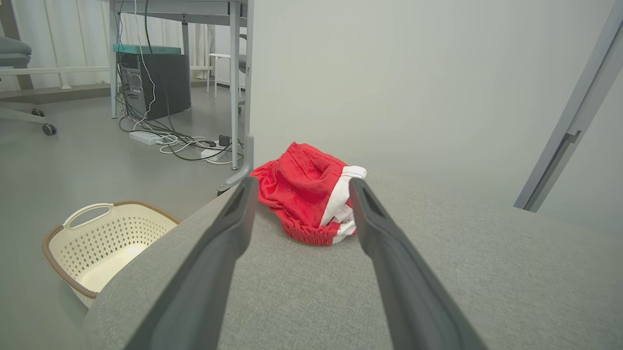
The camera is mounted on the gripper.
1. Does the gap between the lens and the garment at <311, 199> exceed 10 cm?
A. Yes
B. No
A. Yes
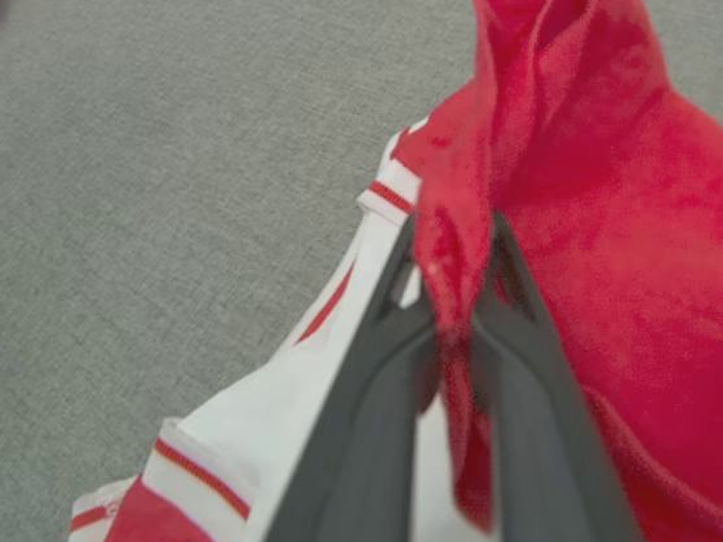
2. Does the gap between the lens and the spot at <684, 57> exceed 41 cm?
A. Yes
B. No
B. No
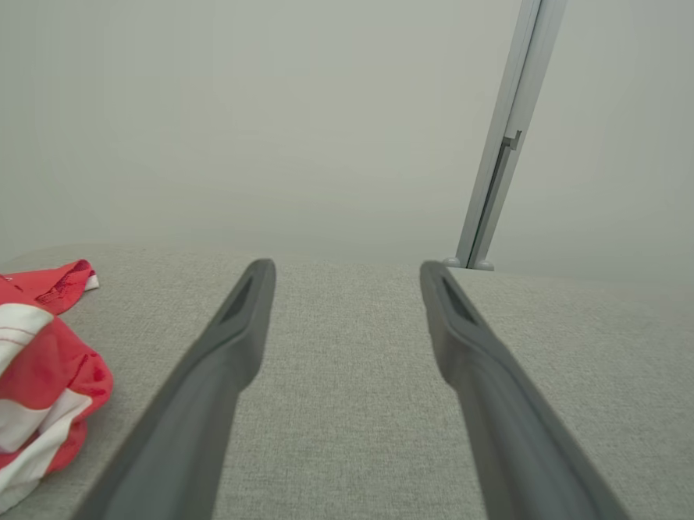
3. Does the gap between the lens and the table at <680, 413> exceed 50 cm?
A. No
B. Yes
A. No
